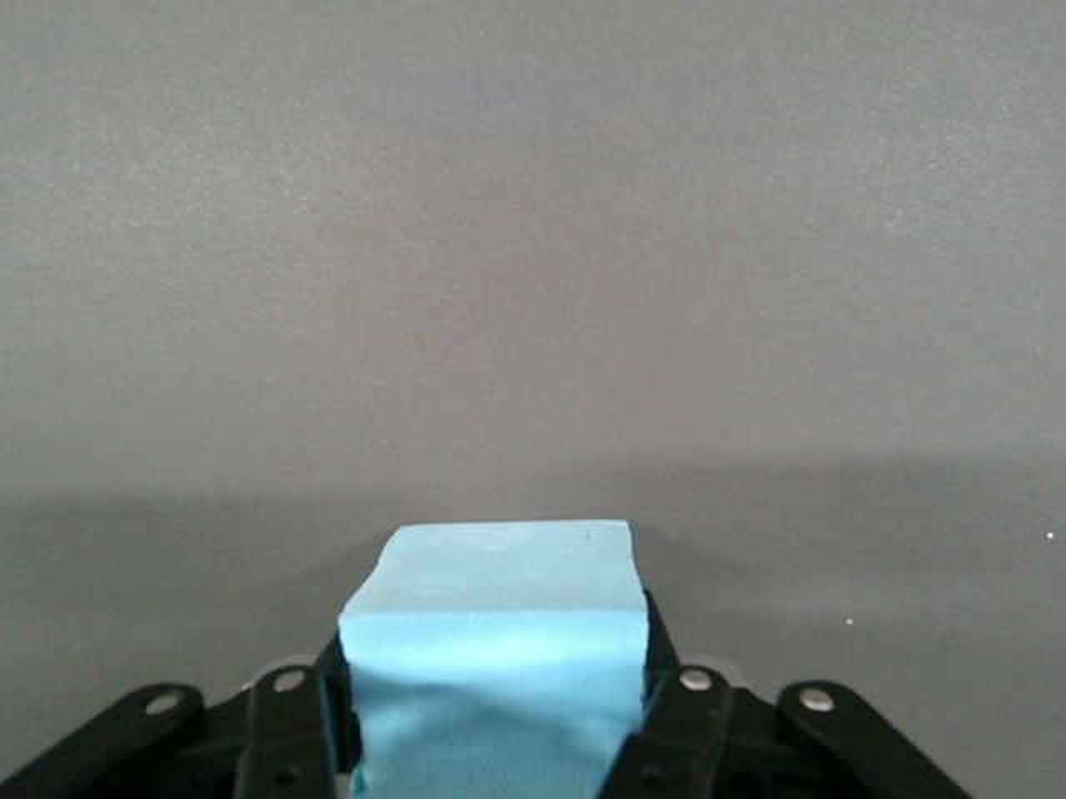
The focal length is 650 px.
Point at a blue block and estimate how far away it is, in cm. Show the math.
Pixel: (493, 640)
Edge pixels: (347, 660), (643, 660)
Apparent span = 643 − 347 = 296 px
Real span ≈ 5.7 cm
Depth = focal length × real span / apparent span = 650 × 5.7 / 296 = 12.5 cm
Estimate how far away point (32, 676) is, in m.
0.171
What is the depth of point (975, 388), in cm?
16.9
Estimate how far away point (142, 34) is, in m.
0.157
